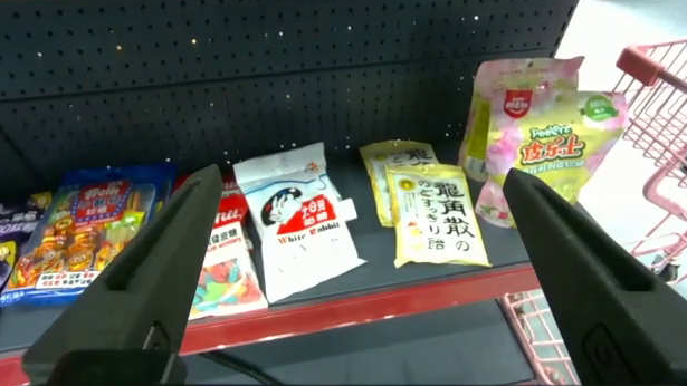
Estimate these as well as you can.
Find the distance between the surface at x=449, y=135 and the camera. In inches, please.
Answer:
27.8 inches
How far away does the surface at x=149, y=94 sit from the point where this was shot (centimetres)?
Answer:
53.5 centimetres
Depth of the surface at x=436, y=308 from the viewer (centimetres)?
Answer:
51.9 centimetres
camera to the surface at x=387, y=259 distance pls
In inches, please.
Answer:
20.4 inches
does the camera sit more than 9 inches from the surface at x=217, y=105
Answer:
Yes
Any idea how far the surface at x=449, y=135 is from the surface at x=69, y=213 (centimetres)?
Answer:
64.4 centimetres
